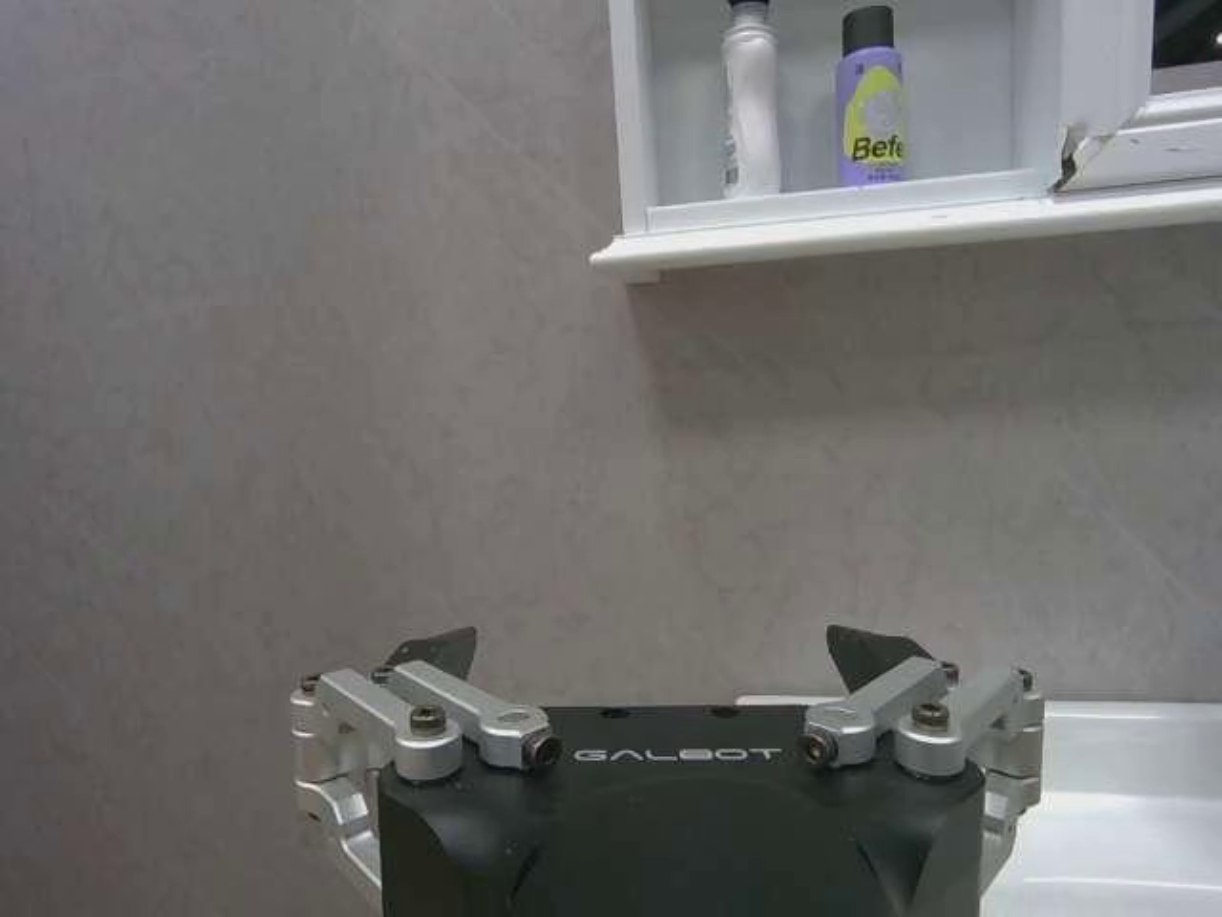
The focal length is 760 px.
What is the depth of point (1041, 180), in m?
0.472
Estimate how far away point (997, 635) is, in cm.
63.0
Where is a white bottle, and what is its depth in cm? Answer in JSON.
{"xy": [749, 48], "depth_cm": 52.5}
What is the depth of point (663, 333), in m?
0.643
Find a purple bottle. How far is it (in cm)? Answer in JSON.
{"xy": [871, 134], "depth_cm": 51.6}
